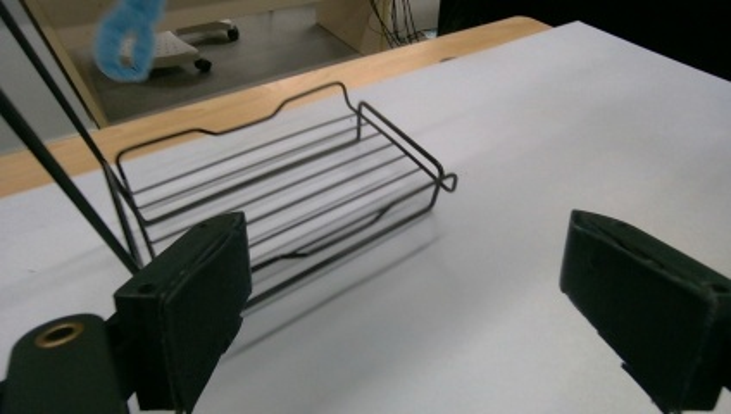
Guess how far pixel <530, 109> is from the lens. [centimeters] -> about 41.8 centimeters
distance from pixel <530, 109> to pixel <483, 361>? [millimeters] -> about 302 millimeters
